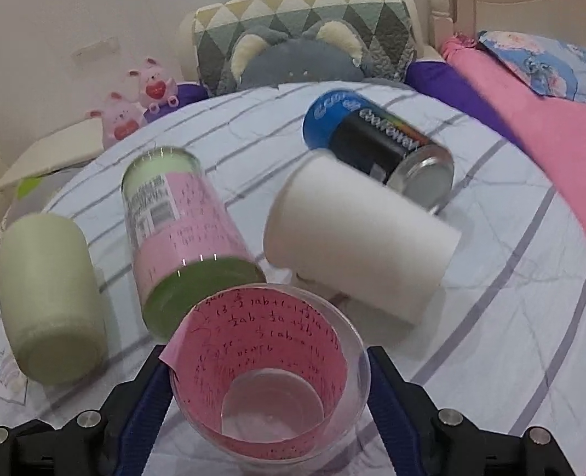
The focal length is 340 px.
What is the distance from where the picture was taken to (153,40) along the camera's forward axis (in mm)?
1047

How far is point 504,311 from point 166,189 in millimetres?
208

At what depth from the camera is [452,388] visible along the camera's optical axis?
14.3 centimetres

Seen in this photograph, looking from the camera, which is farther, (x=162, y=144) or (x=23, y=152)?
(x=23, y=152)

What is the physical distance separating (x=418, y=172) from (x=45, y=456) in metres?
0.21

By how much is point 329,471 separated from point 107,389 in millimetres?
136

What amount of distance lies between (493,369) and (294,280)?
0.422 ft

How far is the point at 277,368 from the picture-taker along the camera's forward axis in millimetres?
140

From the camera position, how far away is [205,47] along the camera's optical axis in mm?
902

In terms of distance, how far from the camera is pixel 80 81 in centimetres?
115.2

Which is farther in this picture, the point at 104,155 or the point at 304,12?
the point at 304,12

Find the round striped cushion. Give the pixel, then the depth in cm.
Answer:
(509, 340), 15.3 cm

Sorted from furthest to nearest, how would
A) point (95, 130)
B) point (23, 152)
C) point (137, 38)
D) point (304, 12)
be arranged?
point (23, 152), point (95, 130), point (137, 38), point (304, 12)

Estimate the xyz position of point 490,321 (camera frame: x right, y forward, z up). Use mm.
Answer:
(112, 163, -44)

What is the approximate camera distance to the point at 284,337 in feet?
0.43

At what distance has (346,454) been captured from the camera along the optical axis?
0.13 metres

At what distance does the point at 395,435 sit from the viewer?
0.251 feet

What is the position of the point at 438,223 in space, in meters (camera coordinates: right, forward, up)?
(0.070, 0.152, 0.008)
